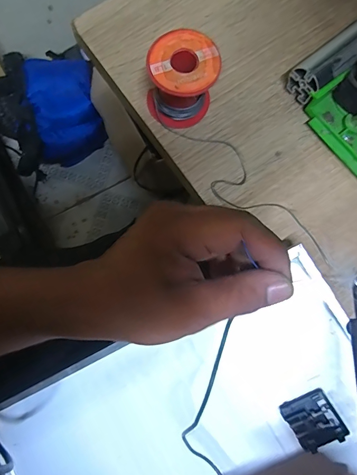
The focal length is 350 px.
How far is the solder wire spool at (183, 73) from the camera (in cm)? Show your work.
Endpoints: (183, 28), (183, 129)
Physical size ≈ 8.0 cm
Size in the image = 129 − 28 = 101 px
Distance = focal length × physical size / size in the image = 350 × 8.0 / 101 = 27.7 cm
